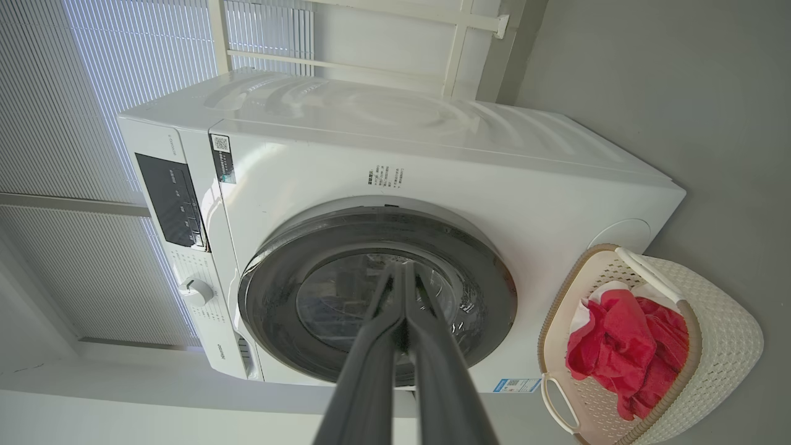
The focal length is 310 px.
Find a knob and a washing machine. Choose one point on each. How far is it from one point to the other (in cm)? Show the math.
Knob: pixel (196, 292), depth: about 51.0 cm
Washing machine: pixel (319, 180), depth: about 41.4 cm
Gap in the image plane: about 28.7 cm
Depth gap = 51.0 - 41.4 = 9.6 cm
Total distance = sqrt(gap in the image plane^2 + depth gap^2) = sqrt(28.7^2 + 9.6^2) = 30.3 cm
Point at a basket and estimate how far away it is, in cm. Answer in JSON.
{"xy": [726, 337], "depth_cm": 31.2}
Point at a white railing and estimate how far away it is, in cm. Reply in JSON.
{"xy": [460, 17], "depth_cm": 105.9}
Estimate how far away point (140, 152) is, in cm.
39.2
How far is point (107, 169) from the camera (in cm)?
123.3
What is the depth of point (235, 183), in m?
0.415
